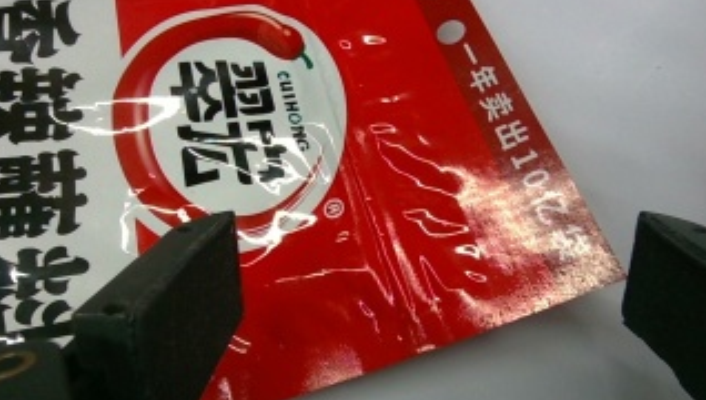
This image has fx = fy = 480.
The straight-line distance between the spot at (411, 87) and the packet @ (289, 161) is 0.038 m.
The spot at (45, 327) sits 0.108 m from the camera.
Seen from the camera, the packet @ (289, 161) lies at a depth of 0.127 m.
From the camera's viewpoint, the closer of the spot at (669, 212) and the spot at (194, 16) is the spot at (669, 212).
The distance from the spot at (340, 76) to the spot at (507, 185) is 0.057 m.
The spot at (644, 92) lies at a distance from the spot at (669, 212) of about 0.040 m.
